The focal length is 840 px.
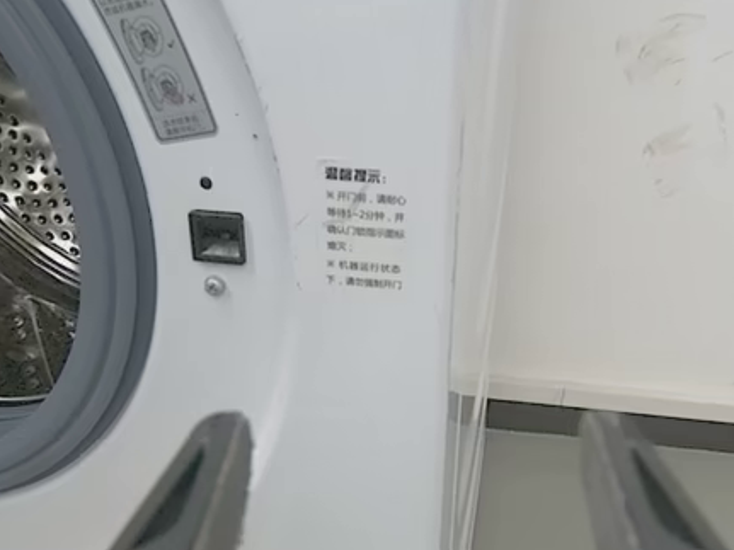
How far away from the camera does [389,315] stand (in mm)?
329

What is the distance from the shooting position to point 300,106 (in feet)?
0.992

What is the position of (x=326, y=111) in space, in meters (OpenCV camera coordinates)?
(-0.014, -0.056, 0.302)

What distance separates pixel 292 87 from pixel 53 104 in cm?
10.2

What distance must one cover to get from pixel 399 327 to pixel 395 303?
0.011 meters

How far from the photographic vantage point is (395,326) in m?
0.331

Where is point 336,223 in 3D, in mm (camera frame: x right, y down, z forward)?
(-11, -19, 317)

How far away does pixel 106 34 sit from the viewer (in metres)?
0.327

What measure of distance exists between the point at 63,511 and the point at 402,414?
21.5 centimetres

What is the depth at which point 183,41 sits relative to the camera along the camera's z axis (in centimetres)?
32.3

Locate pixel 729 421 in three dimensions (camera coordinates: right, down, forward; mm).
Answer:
(432, 172, 959)

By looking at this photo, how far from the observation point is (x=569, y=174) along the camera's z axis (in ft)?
2.989

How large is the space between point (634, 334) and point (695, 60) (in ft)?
1.004

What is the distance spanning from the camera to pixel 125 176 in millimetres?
352

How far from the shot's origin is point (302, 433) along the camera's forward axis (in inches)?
14.21

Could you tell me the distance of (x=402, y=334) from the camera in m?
0.331
